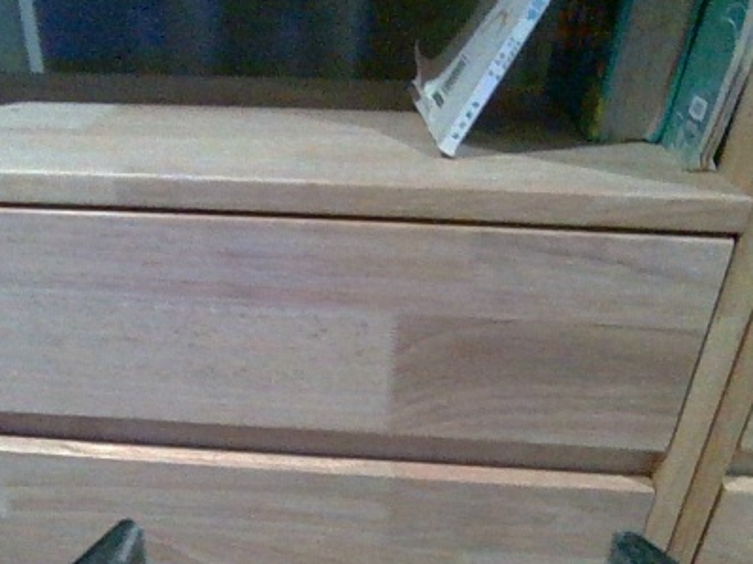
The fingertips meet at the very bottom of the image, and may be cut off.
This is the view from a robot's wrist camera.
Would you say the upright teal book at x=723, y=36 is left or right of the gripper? The upright teal book at x=723, y=36? right.
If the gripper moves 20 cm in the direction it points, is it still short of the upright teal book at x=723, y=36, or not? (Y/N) Y.
